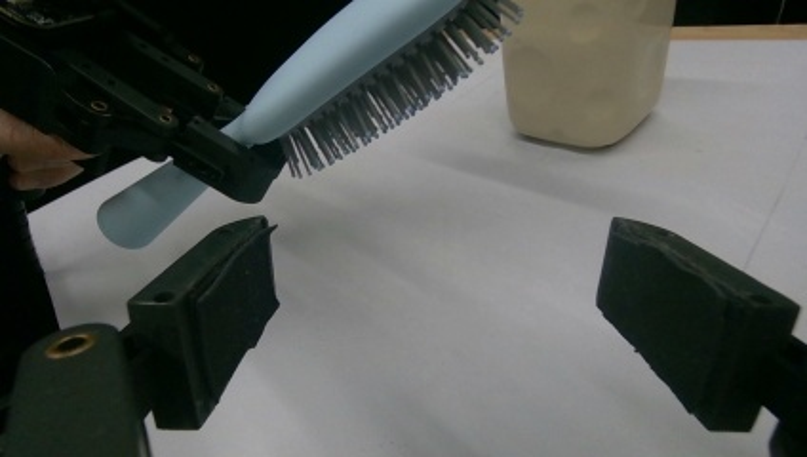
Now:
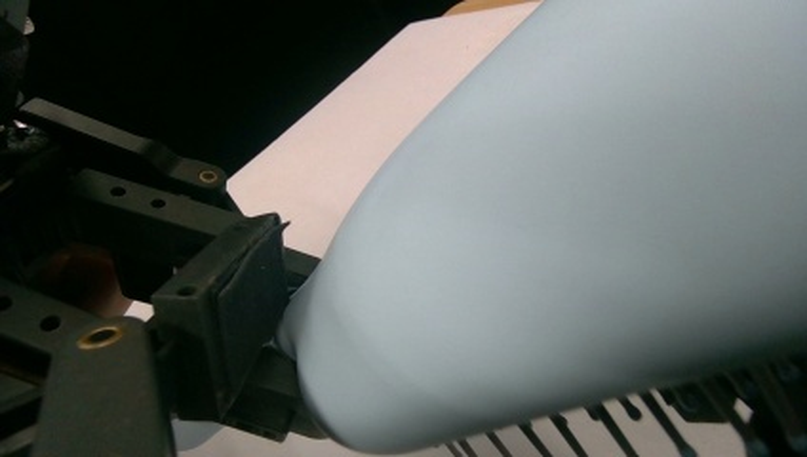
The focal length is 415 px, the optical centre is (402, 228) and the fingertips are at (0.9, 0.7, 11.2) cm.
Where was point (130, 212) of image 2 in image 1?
[150, 58]
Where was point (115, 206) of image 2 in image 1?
[142, 52]
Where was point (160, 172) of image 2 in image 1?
[167, 46]
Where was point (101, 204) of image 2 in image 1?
[135, 49]
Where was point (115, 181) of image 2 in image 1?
[141, 40]
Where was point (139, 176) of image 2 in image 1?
[155, 43]
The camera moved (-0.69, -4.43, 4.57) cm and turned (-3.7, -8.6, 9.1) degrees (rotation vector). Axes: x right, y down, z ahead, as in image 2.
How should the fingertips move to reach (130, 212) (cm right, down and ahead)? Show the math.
Same point in image 1: (150, 58)
Lens distortion: small
Without the rotation = (150, 58) rotated by (3.7, 8.6, -9.1) degrees = (200, 76)
Disparity in y = 76 - 212 = -136 px
Pixels from centre = 76 - 228 = -152 px
Depth = (focal length × move down - pixels from centre × move ahead) / disparity = (415 × (-4.43) - (-152) × 4.57) / (-136) = (-1838.45 - (-694.64)) / (-136) = -1143.81 / (-136) = 8.4 cm
Right of the camera = (x - centre x) × depth / focal length = (130 - 402) × 8.4 / 415 = -5.5 cm
Down from the camera = (y - centre y) × depth / focal length = (212 - 228) × 8.4 / 415 = -0.3 cm
Offset = (right, down, depth) - fingertips = (-5.5, -0.3, 8.4) - (0.9, 0.7, 11.2) = (-6.4, -1.0, -2.8) cm
Between the fingers? no
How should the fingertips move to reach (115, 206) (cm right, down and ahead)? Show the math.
Same point in image 1: (142, 52)
Lens distortion: small
Without the rotation = (142, 52) rotated by (3.7, 8.6, -9.1) degrees = (192, 72)
Disparity in y = 72 - 206 = -134 px
Pixels from centre = 72 - 228 = -156 px
Depth = (focal length × move down - pixels from centre × move ahead) / disparity = (415 × (-4.43) - (-156) × 4.57) / (-134) = (-1838.45 - (-712.92)) / (-134) = -1125.53 / (-134) = 8.4 cm
Right of the camera = (x - centre x) × depth / focal length = (115 - 402) × 8.4 / 415 = -5.8 cm
Down from the camera = (y - centre y) × depth / focal length = (206 - 228) × 8.4 / 415 = -0.4 cm
Offset = (right, down, depth) - fingertips = (-5.8, -0.4, 8.4) - (0.9, 0.7, 11.2) = (-6.7, -1.1, -2.8) cm
Between the fingers? no
